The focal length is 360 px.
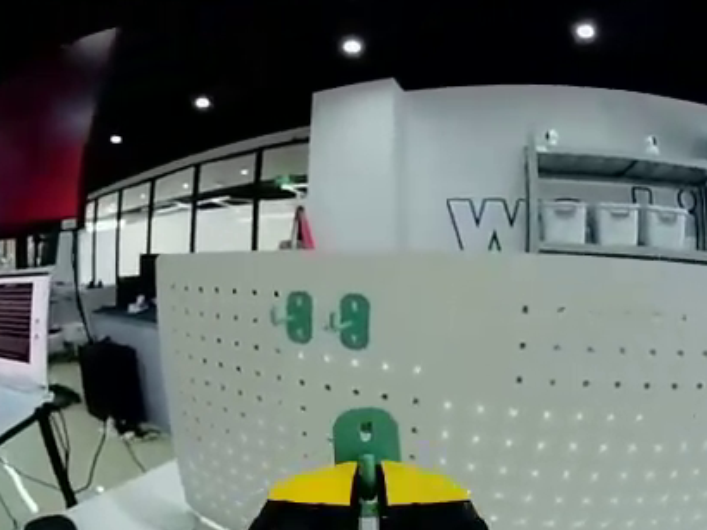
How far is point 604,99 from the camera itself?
210.9 cm

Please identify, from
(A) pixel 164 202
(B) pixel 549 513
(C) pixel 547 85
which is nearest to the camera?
(B) pixel 549 513

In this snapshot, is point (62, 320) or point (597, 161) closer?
point (597, 161)

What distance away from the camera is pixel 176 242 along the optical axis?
4574 mm

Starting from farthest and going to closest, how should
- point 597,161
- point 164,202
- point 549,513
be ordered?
1. point 164,202
2. point 597,161
3. point 549,513

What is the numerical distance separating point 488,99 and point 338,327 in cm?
280.1

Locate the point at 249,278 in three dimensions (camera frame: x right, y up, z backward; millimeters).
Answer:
(-97, -12, -331)

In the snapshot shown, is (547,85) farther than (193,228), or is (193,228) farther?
(193,228)

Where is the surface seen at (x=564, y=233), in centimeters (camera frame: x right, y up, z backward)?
(118.5, 19.6, -181.2)

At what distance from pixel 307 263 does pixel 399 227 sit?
2392mm

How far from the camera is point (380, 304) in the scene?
0.276 metres

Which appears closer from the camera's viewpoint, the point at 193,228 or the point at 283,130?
the point at 283,130

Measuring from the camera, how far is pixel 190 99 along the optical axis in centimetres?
352.2

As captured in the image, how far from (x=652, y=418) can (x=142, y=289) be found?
290.5 cm

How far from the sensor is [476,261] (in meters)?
0.245

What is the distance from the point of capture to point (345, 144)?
269.7cm

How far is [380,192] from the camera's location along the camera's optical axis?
2.574m

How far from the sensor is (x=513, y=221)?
2.438 metres

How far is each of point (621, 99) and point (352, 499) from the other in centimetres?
316.3

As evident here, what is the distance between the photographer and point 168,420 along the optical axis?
1.996 metres

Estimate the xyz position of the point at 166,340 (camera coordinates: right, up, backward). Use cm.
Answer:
(-22.6, -8.7, -39.2)

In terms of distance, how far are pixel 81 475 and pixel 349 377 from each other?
7.011 feet

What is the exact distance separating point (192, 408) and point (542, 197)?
2.580 metres
